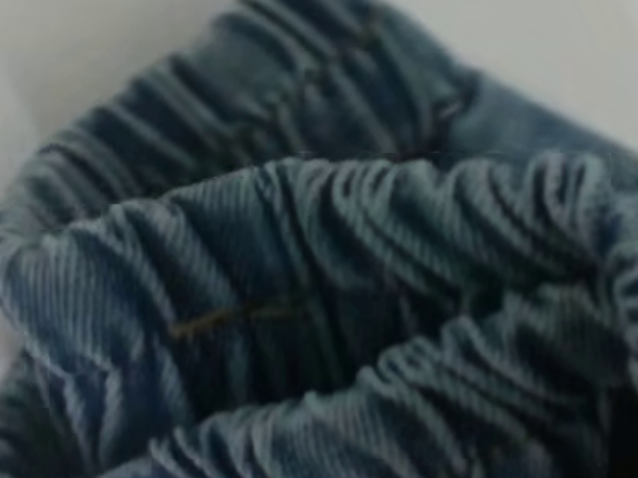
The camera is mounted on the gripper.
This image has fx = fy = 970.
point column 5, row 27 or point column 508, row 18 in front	point column 5, row 27
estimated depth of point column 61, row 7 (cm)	17.9
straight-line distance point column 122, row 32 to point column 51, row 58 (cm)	1.4
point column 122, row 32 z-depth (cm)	18.0
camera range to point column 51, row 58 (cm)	17.5
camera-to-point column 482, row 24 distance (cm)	21.7
